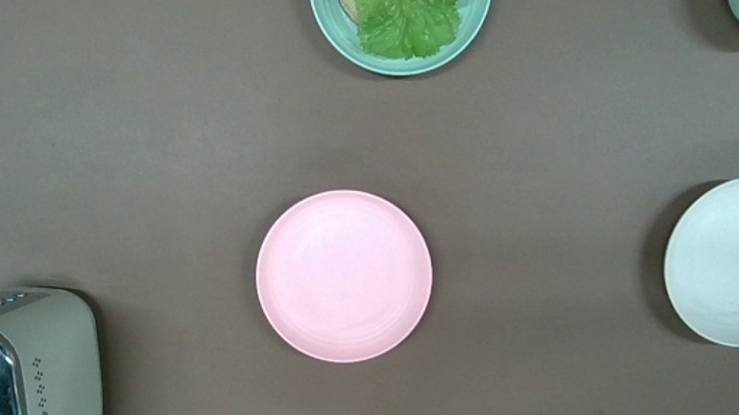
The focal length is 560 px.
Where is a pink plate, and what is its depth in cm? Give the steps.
Position in the image: (343, 275)
Edges: (256, 276), (433, 276)
Span in pixels = 433 - 256 = 177 px
Physical span ~ 20.1 cm
Distance = focal length * physical span / span in pixels = 560 * 20.1 / 177 = 63.6 cm
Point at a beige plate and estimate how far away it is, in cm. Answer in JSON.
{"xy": [738, 262], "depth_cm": 64.7}
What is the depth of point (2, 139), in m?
0.636
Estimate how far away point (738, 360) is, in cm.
67.5
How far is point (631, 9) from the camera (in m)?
0.622
